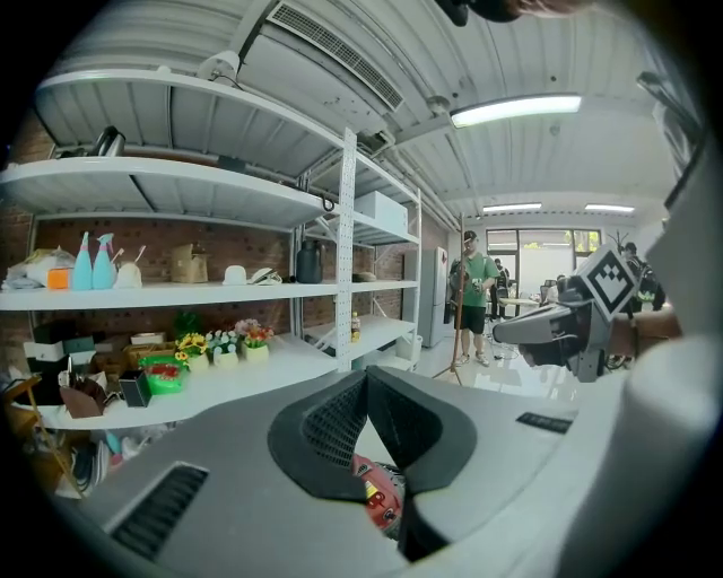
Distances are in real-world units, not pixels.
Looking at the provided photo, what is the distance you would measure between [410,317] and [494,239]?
13.016 feet

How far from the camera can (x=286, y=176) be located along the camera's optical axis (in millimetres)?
1128

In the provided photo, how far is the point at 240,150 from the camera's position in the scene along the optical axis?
0.76 meters

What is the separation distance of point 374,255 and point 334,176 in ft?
3.34

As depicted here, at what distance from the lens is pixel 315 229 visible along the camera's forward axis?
1301mm

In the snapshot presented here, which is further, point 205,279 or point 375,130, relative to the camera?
point 375,130

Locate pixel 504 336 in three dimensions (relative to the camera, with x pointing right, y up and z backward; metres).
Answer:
(0.189, -0.067, -0.186)

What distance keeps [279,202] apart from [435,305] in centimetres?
226.6

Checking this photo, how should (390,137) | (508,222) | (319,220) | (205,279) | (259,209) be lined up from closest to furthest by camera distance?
(205,279) → (259,209) → (319,220) → (390,137) → (508,222)

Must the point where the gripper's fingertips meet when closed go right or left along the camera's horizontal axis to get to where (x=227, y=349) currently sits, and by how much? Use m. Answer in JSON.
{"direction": "left", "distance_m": 0.669}

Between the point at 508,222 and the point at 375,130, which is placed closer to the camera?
the point at 375,130

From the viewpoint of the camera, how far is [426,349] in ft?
7.81

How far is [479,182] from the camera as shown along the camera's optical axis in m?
2.53

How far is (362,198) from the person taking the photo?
4.086 ft

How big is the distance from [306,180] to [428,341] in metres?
2.50

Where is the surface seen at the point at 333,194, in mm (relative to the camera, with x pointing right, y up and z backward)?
(-280, 891, -1511)

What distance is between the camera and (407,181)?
2.19 m

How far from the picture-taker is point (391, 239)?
1.65m

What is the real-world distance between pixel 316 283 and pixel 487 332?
11.832 ft

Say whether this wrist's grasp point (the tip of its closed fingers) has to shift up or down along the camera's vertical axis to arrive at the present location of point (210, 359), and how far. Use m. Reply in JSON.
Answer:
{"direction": "down", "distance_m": 0.323}

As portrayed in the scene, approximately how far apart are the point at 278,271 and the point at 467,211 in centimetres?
478.8

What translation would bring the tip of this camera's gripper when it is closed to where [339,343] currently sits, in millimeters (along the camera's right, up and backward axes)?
(-138, -258, -799)

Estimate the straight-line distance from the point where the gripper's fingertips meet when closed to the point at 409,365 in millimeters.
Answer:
1782

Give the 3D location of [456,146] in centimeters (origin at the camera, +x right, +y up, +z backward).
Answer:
(126.1, 190.3, -173.4)

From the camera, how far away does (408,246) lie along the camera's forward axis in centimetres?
283.7

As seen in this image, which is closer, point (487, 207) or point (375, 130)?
point (375, 130)

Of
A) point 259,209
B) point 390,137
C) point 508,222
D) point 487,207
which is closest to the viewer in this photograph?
point 259,209
